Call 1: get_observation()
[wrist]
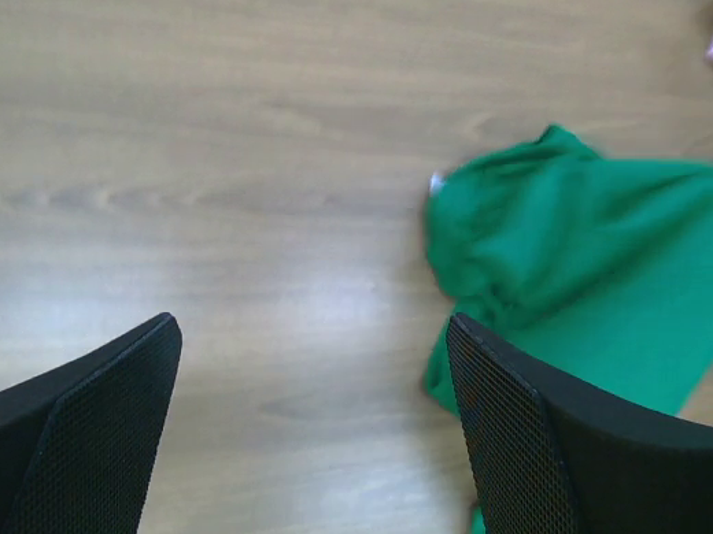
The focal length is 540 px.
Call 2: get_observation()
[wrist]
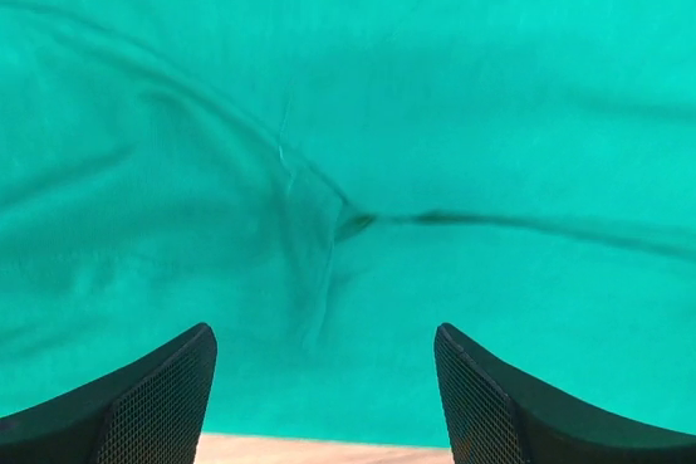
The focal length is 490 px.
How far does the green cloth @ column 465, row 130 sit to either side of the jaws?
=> From here, 5.9 cm right.
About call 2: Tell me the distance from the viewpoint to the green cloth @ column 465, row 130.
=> Roughly 20.9 cm from the viewpoint.
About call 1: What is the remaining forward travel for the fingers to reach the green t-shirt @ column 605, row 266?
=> About 15.5 cm, forward only.
